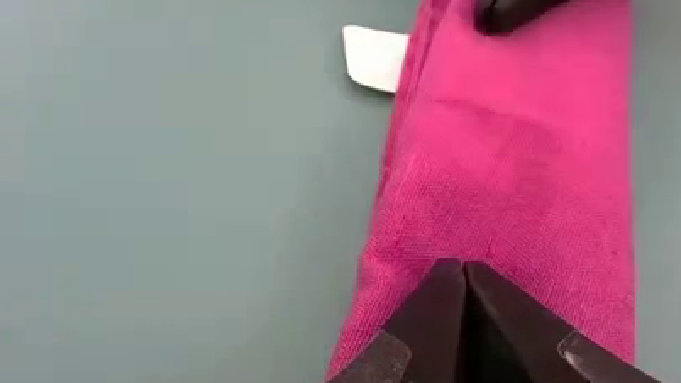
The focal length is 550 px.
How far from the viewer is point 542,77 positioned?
0.464 ft

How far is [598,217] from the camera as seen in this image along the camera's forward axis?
0.383 ft

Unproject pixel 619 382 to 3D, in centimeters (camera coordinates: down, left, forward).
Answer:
(2.1, -3.1, 5.8)

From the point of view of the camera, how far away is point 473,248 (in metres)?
0.11

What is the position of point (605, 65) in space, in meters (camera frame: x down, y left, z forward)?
(-0.036, -0.076, 0.148)

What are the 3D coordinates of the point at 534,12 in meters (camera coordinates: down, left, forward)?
(-0.052, -0.056, 0.153)

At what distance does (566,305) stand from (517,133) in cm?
4.3

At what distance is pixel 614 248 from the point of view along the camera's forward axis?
0.11 metres

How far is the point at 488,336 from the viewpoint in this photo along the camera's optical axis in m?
0.08

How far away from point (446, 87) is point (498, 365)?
0.08 meters

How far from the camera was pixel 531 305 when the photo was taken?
0.08 meters

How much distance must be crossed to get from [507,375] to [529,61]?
10.0 cm

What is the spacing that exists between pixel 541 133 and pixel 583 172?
0.01m

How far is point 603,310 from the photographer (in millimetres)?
106

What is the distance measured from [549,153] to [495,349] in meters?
0.07

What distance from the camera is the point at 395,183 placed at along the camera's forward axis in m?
0.12

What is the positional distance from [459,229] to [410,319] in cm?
3.9

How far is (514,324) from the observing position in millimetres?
74
